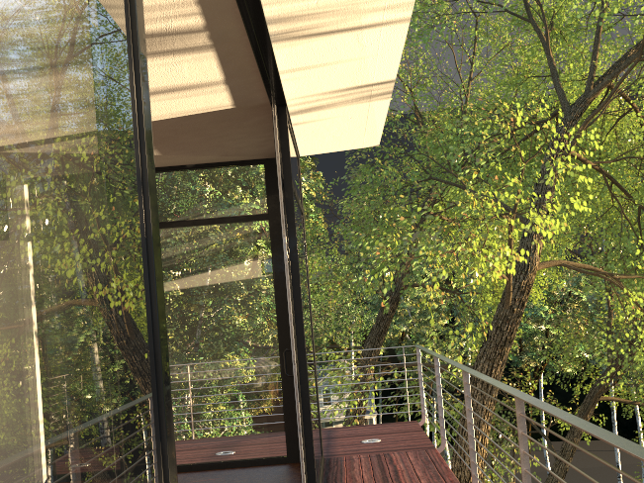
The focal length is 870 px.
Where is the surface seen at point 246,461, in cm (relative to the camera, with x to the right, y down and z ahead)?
(-61, 178, 703)

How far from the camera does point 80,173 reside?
80cm

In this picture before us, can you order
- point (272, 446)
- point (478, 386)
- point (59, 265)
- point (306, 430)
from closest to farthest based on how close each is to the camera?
point (59, 265), point (306, 430), point (272, 446), point (478, 386)

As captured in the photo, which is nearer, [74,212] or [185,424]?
[74,212]

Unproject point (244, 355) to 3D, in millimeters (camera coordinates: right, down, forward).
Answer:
(-627, 929, 7100)

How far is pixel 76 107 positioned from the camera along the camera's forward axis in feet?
2.66

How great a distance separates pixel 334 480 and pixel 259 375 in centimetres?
128

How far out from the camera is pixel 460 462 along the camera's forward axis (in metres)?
9.55

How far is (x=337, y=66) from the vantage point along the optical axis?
4946 mm

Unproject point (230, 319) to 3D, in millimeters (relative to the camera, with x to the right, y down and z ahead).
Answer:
(-748, 633, 7124)

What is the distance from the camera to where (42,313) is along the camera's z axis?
67cm

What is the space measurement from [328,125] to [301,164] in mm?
20548

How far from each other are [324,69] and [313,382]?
2.37 meters

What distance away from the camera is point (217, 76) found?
455 cm

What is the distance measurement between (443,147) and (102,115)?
1151cm

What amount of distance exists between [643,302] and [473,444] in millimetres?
5603

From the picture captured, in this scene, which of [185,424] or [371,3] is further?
[185,424]

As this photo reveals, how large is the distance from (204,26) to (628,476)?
249 cm

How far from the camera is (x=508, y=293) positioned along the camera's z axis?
1010 cm

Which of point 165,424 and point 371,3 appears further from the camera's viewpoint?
point 371,3

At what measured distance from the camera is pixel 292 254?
533 cm

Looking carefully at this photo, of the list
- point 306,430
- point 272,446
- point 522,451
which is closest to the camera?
point 522,451

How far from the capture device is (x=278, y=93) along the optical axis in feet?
16.8
